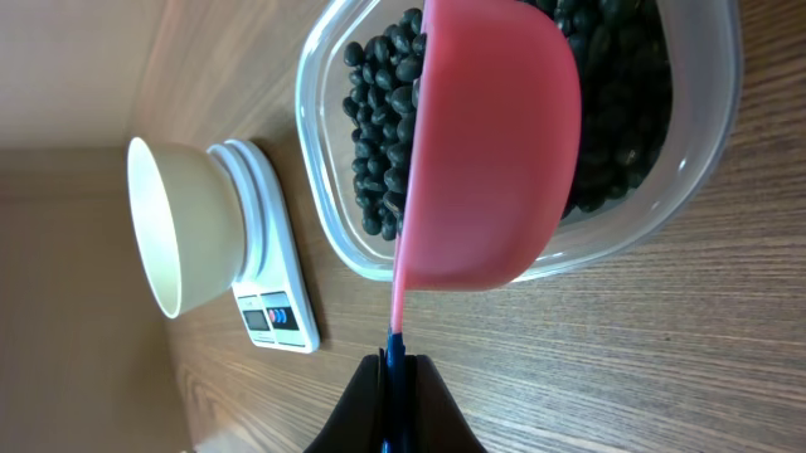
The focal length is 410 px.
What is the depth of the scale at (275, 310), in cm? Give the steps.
Real span ≈ 21.1 cm
Opposite edges: (231, 140), (284, 349)
Span in the image = √((284 - 231)² + (349 - 140)²) = 216 px
Distance from the camera = focal length × real span / span in the image = 410 × 21.1 / 216 = 40.1 cm
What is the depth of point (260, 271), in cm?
39.7
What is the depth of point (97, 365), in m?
0.93
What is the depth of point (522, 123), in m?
0.08
